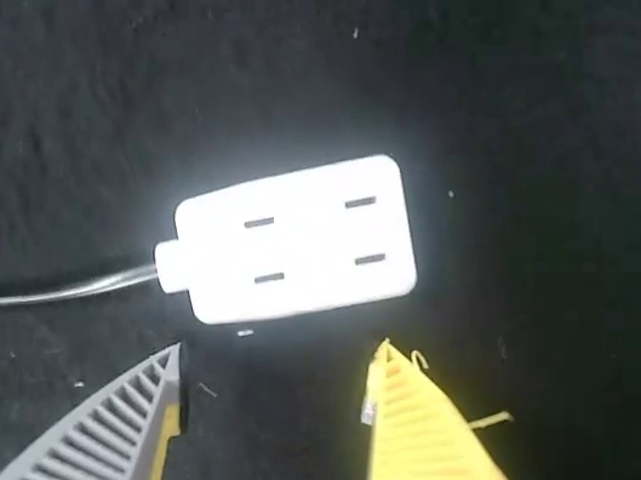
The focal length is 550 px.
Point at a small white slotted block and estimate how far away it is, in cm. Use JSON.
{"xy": [304, 241], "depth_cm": 11.9}
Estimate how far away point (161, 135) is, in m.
0.137
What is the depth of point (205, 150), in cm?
13.7
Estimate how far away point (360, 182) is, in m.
0.117
